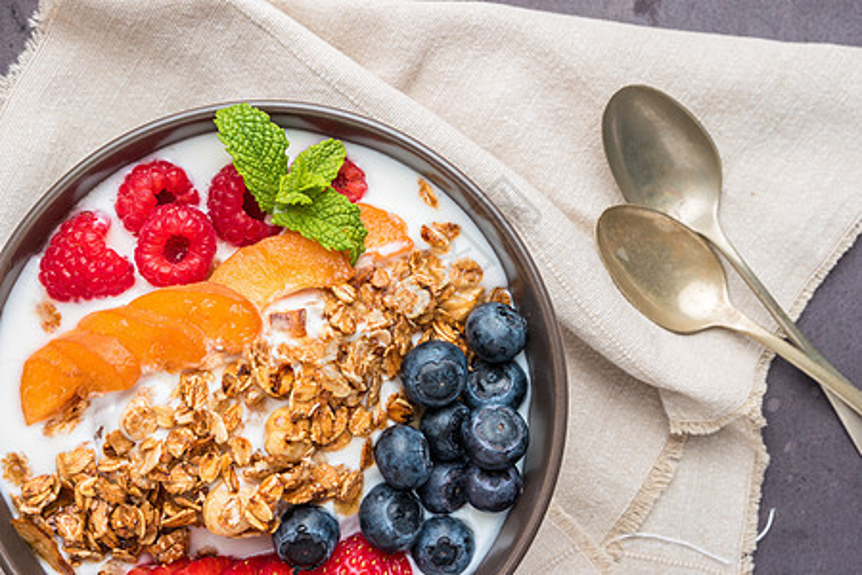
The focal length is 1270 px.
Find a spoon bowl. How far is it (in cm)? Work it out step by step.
Location: (661, 156)
Edge pixels: (615, 94), (711, 221)
Size in pixels = sqrt((711 - 615)**2 + (221 - 94)**2) = 159 px
Actual size ~ 4.6 cm
Distance from the camera = focal length * actual size / size in pixels = 1270 * 4.6 / 159 = 36.7 cm
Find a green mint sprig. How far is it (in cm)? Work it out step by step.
Location: (294, 184)
Edge pixels: (219, 110), (362, 250)
Size in pixels = sqrt((362 - 219)**2 + (250 - 110)**2) = 200 px
Actual size ~ 5.0 cm
Distance from the camera = focal length * actual size / size in pixels = 1270 * 5.0 / 200 = 31.8 cm
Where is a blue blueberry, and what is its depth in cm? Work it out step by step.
Location: (389, 518)
Edge pixels: (378, 483), (401, 549)
Size in pixels = sqrt((401 - 378)**2 + (549 - 483)**2) = 70 px
Actual size ~ 1.7 cm
Distance from the camera = focal length * actual size / size in pixels = 1270 * 1.7 / 70 = 30.8 cm
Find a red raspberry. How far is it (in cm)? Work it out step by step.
Location: (83, 261)
Edge pixels: (50, 242), (127, 288)
Size in pixels = sqrt((127 - 50)**2 + (288 - 242)**2) = 90 px
Actual size ~ 2.2 cm
Distance from the camera = focal length * actual size / size in pixels = 1270 * 2.2 / 90 = 31.0 cm
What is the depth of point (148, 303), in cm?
30.9
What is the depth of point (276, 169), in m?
0.323
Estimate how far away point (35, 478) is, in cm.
31.2
